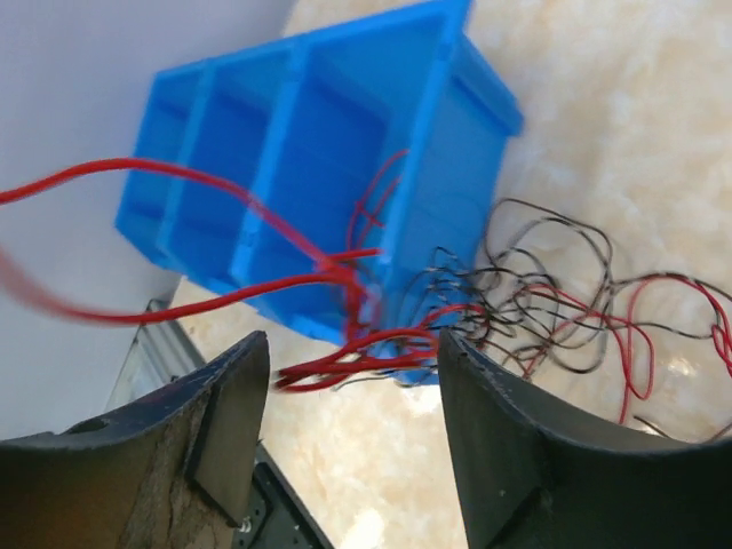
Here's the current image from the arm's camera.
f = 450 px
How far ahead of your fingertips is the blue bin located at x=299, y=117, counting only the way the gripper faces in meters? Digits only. 0.249
